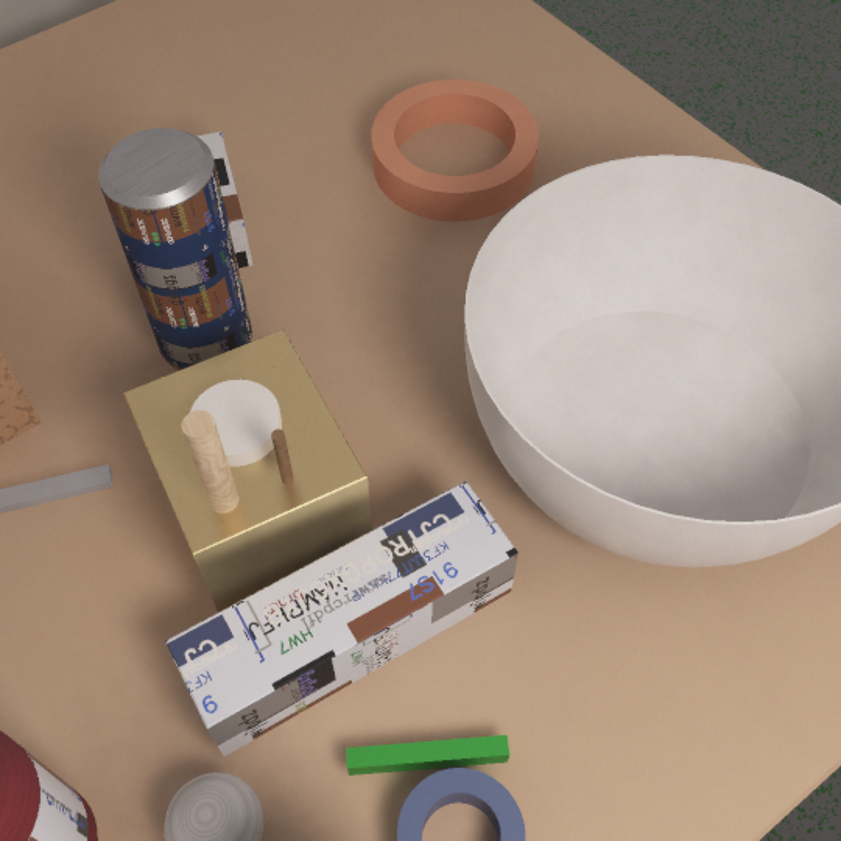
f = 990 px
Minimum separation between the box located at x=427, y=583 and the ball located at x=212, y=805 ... 1.2cm
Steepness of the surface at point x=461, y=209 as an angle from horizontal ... 90 degrees
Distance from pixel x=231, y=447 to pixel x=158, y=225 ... 11.0cm
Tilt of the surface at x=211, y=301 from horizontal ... 90 degrees
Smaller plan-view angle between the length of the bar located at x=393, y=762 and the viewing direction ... 85 degrees
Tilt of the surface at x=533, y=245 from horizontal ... 80 degrees
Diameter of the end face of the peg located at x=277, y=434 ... 0.5cm
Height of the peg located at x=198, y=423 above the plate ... 6.0cm
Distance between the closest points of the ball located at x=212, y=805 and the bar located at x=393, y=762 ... 3.9cm
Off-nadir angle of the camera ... 33 degrees
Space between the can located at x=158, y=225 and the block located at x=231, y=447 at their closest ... 4.5cm
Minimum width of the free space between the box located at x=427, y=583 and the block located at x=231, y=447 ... 0.9cm
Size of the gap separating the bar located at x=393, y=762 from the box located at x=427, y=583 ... 2.7cm
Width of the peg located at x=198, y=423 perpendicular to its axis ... 1.2cm
